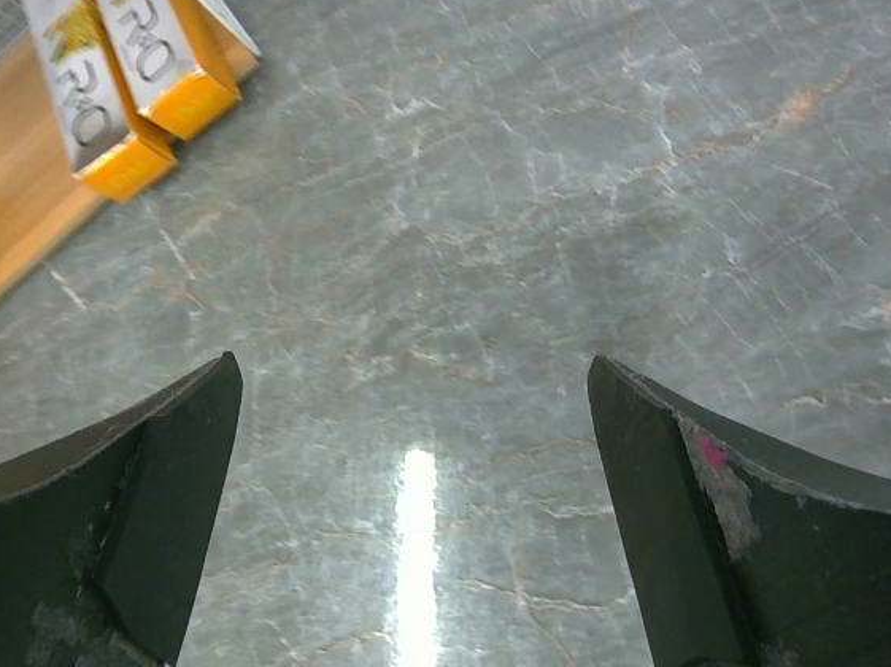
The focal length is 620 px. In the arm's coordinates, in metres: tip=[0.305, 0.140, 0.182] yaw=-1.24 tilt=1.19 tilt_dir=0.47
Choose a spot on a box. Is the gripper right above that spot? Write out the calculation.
Box: at (118, 151)
Spot straight below the gripper: (533, 425)
Error right in the image ≈ -0.227 m
Error up in the image ≈ 0.164 m
Image right, in the arm's axes = (cos(yaw), sin(yaw)) = (cos(-1.24), sin(-1.24)) = (0.325, -0.946)
Image up, in the arm's axes = (-sin(yaw), cos(yaw)) = (0.946, 0.325)
Move = error right · image right + error up · image up = -0.227 · (0.325, -0.946) + 0.164 · (0.946, 0.325) = (0.081, 0.268) m
Target = tip + move = (0.305, 0.140) + (0.081, 0.268) = (0.386, 0.408) m
Distance to move = √(0.081² + 0.268²) = 0.280 m
Lined up (within 0.02 m)? 0.280 ≥ 0.02, so no
